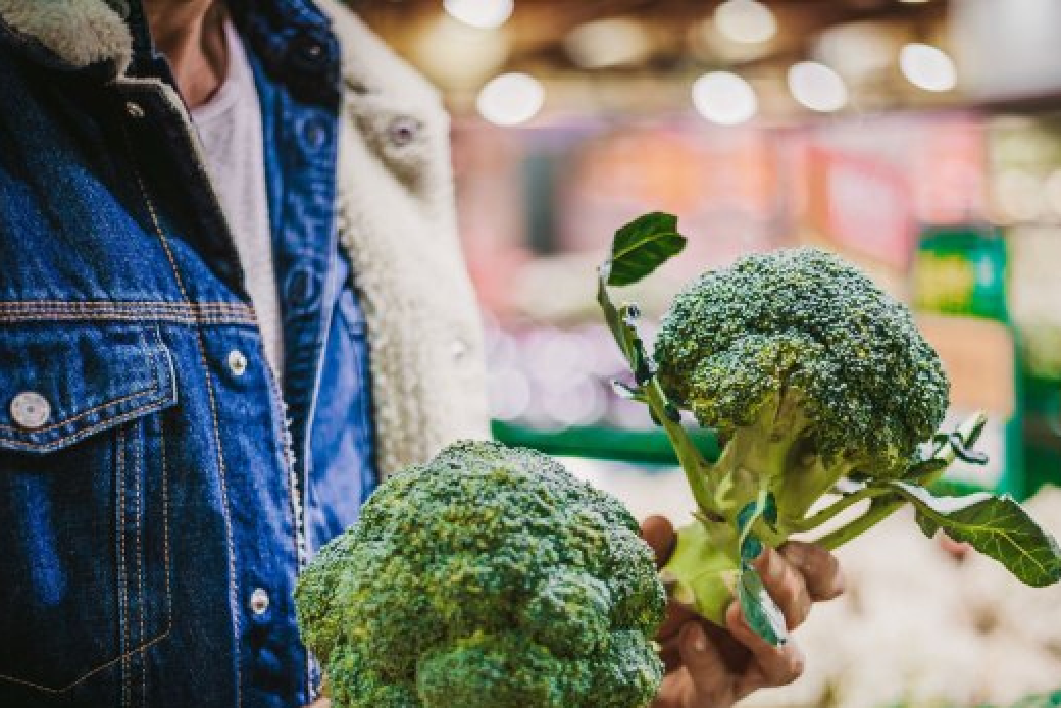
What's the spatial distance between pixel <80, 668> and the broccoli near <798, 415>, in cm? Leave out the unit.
33
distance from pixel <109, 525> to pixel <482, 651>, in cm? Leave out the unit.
19
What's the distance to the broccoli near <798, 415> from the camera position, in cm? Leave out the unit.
78
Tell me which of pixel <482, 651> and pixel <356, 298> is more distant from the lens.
pixel <356, 298>
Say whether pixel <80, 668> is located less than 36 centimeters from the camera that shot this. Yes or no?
No
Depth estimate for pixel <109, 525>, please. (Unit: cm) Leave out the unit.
78
